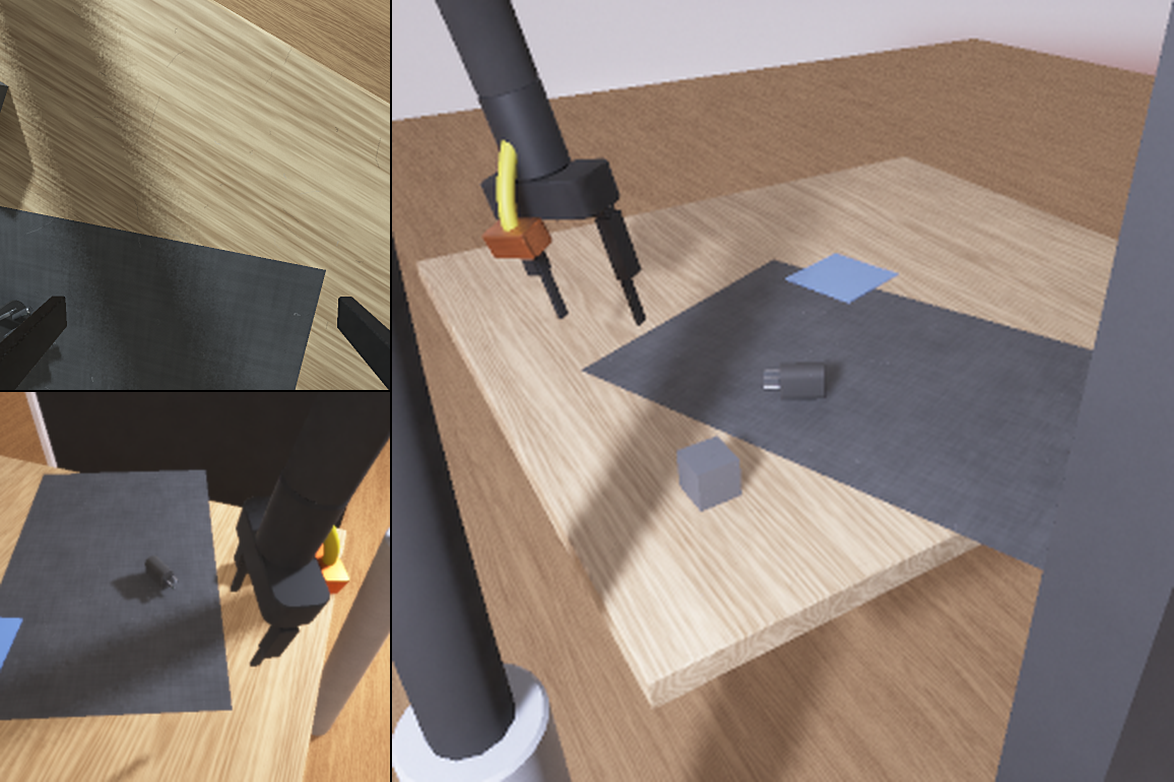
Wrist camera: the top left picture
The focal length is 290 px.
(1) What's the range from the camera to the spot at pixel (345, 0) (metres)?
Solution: Depth: 0.738 m.
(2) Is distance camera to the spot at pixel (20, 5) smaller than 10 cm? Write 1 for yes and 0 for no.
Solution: 0
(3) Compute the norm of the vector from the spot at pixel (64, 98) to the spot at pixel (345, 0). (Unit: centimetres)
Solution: It comes to 83.9 cm.
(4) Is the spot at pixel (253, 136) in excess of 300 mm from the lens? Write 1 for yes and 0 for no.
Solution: 0
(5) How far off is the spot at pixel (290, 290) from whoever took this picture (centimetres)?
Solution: Around 18.4 cm.
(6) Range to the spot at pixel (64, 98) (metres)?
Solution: Roughly 0.185 m.
